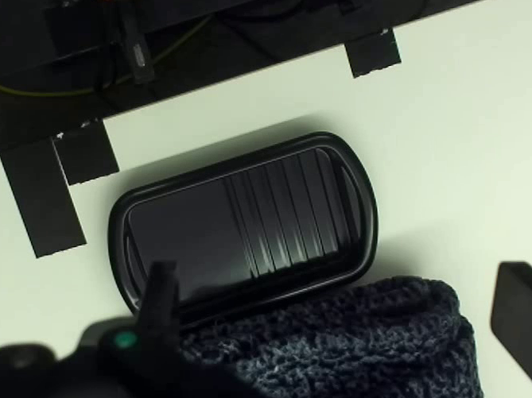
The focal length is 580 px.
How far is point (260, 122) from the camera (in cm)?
56.5
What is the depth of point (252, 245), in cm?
58.6
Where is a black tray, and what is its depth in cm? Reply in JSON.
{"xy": [258, 222], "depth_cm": 58.1}
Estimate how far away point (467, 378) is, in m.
0.520
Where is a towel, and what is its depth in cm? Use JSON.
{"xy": [401, 339], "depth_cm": 51.6}
